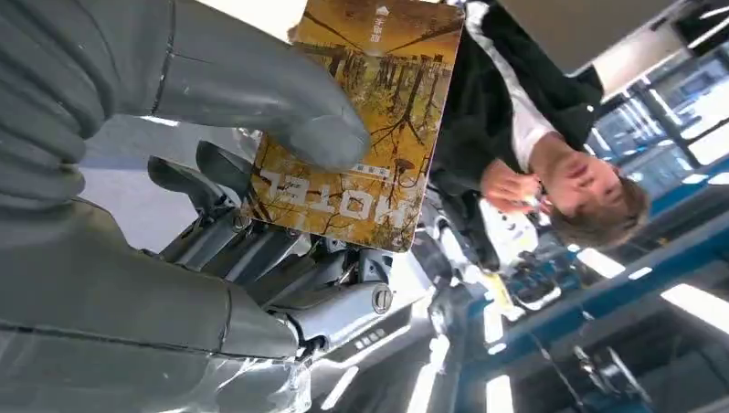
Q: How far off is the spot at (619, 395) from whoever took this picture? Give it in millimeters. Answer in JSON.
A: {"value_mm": 1941}
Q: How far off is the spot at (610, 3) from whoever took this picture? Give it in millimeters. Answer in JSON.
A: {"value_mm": 353}
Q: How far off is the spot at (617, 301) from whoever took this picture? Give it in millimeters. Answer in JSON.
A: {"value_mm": 3770}
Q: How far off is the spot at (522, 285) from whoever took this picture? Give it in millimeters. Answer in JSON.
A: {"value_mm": 2166}
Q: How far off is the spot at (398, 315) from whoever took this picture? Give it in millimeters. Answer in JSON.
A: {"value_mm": 5293}
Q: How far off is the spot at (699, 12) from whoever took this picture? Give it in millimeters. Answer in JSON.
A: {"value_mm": 2455}
